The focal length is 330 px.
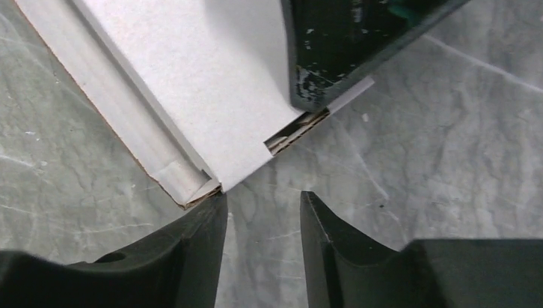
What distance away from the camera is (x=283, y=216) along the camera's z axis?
17.4 centimetres

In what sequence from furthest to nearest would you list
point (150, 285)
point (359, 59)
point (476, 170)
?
point (476, 170) > point (359, 59) > point (150, 285)

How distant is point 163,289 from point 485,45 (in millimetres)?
186

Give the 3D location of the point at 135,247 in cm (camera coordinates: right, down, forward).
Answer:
(-3.6, 2.5, 8.5)

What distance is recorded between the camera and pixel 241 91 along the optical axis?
131 mm

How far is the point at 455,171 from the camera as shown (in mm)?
178

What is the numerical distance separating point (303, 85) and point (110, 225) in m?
0.122

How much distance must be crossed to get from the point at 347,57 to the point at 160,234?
7.9 cm

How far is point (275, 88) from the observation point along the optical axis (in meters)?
0.132

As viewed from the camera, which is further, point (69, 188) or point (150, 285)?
point (69, 188)

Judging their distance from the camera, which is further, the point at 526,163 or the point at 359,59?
the point at 526,163

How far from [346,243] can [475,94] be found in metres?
0.136

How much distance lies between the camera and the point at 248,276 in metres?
0.178

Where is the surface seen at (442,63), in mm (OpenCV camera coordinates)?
(88, -47, 166)

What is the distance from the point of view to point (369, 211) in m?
0.178

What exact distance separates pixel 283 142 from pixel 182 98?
0.044 metres

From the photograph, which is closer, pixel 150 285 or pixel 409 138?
pixel 150 285

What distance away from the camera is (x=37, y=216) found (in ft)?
0.529

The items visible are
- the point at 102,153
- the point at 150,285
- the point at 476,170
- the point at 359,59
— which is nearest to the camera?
the point at 150,285

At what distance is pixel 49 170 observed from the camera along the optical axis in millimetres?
158

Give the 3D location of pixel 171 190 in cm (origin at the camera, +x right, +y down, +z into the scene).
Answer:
(-4.2, 1.5, 13.7)

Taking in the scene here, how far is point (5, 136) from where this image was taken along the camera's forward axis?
6.02 inches

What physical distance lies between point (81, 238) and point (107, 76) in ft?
0.286
